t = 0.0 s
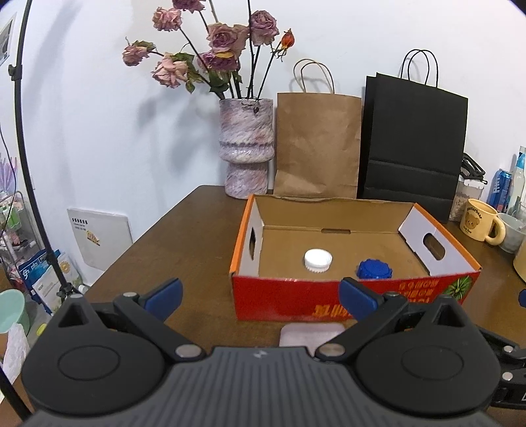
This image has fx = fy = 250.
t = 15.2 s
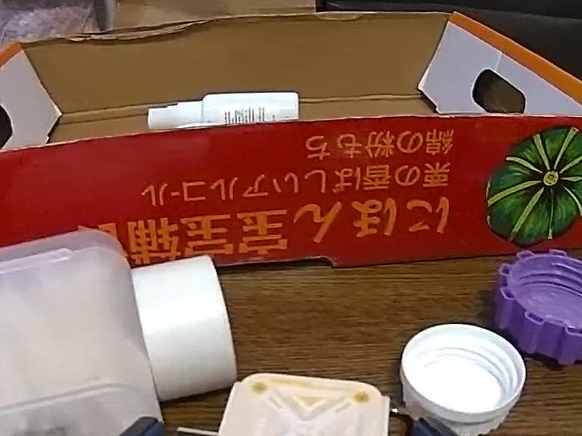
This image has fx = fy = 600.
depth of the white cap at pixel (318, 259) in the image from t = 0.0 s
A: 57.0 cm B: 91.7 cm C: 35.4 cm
C: 35.4 cm
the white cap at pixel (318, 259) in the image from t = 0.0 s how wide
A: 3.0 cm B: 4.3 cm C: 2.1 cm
B: 4.3 cm
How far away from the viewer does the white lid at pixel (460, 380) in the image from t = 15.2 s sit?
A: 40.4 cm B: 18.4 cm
B: 18.4 cm
